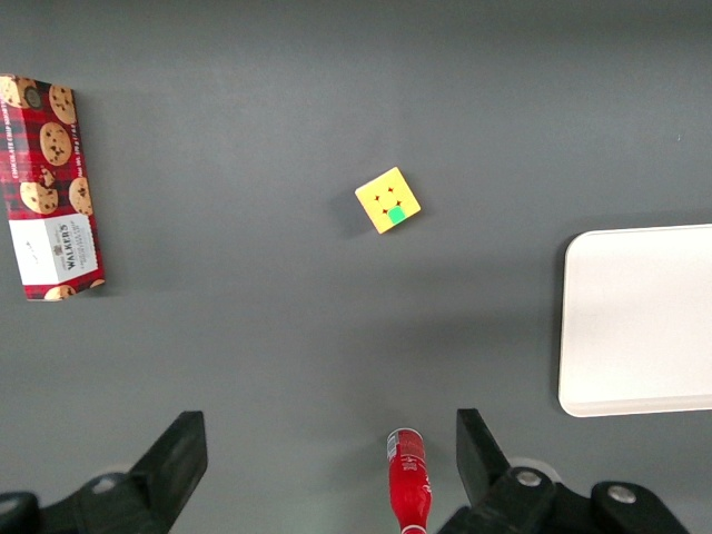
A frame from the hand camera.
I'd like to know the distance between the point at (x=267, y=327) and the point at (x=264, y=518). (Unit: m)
0.308 m
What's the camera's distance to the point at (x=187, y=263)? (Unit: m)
0.562 m
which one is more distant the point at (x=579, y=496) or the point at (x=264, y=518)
the point at (x=264, y=518)
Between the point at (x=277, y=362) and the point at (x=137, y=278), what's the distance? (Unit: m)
0.215 m
